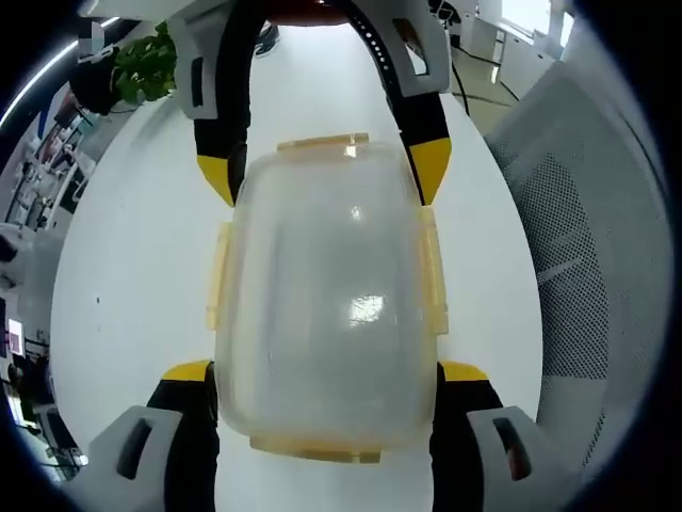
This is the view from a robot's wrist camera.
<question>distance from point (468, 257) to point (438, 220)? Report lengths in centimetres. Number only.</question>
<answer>4</answer>
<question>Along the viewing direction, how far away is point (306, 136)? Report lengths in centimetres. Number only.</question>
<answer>25</answer>
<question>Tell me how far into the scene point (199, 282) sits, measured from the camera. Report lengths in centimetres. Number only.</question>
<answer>20</answer>
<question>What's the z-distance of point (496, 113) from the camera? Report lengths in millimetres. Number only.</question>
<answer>1241</answer>
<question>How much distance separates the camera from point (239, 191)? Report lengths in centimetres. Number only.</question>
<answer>13</answer>
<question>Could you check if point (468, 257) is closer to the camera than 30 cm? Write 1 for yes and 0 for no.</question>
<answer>1</answer>
